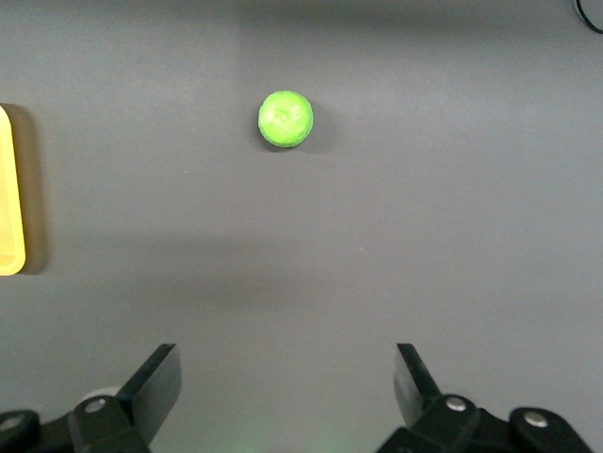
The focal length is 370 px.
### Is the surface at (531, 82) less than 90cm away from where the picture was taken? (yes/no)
yes

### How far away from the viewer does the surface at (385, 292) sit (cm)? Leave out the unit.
58.4

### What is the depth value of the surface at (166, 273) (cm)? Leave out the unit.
58.6

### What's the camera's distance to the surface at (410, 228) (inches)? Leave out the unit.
22.0

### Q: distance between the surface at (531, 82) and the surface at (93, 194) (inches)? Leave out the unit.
26.2

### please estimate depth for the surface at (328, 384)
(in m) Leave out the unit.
0.626

